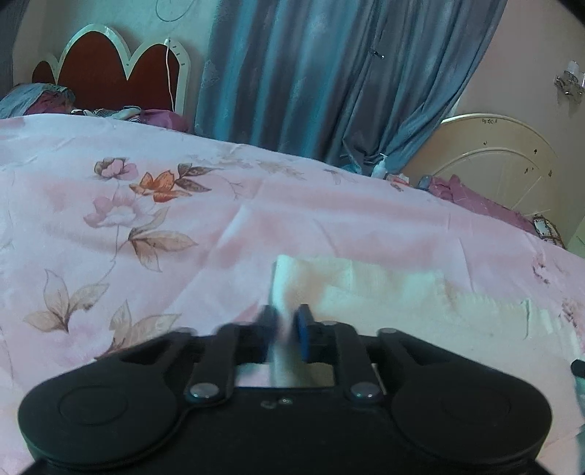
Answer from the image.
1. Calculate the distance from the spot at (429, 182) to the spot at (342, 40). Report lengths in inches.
Approx. 35.2 inches.
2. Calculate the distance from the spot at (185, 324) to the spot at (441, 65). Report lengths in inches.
Approx. 60.5 inches.
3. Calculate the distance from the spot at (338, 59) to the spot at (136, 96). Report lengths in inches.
Approx. 43.4 inches.
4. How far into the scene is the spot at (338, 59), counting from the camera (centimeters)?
Approx. 102.6 centimeters.
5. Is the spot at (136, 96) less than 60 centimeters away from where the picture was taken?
Nope.
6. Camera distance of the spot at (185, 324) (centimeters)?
Approx. 13.9 centimeters.
